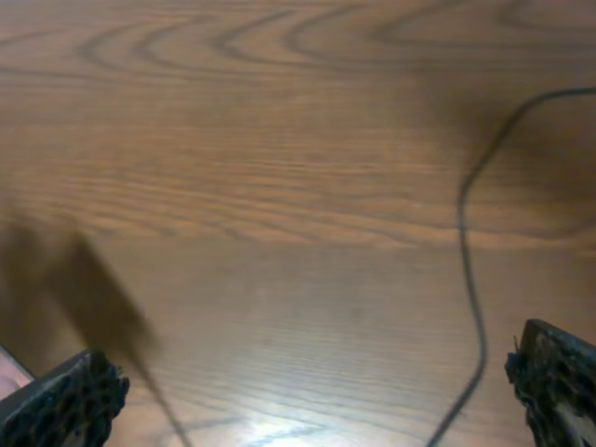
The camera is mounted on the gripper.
**Find the depth of the surface at (x=455, y=45). (Unit: cm) No need to be exact. Spell it out.**
Forty-four centimetres

**Say how far the surface at (x=83, y=155) is from the surface at (x=337, y=360). (Unit: cm) No need to be exact. Spell it out.**
Forty centimetres

**Report the depth value at the surface at (x=81, y=37). (Unit: cm) No need to be exact. Spell it out.**
Fifty-five centimetres

**Give me the depth of the surface at (x=555, y=379). (Unit: cm) No need to be exact. Spell it out.**
Eight centimetres

**I need to know if the surface at (x=83, y=155) is closer than 23 centimetres to the camera. (Y/N)**
N

**Between the surface at (x=158, y=292) and the surface at (x=586, y=353), which is nearer the lens?**
The surface at (x=586, y=353)

**the surface at (x=337, y=360) further than 79 centimetres from cam
(Y/N)**
N

